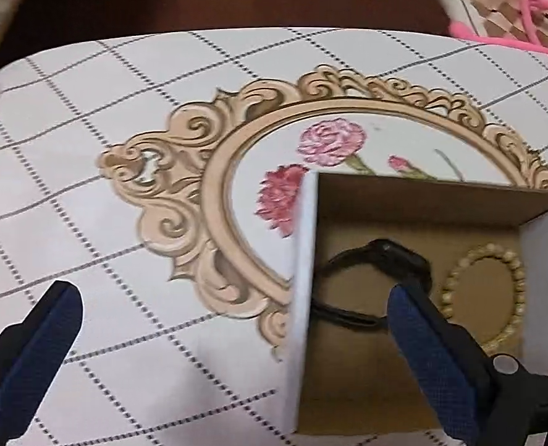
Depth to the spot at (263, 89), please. around 0.27 m
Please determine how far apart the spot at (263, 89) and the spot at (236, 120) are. around 0.03 m
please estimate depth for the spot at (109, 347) around 0.22 m
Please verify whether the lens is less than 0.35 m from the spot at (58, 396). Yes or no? yes
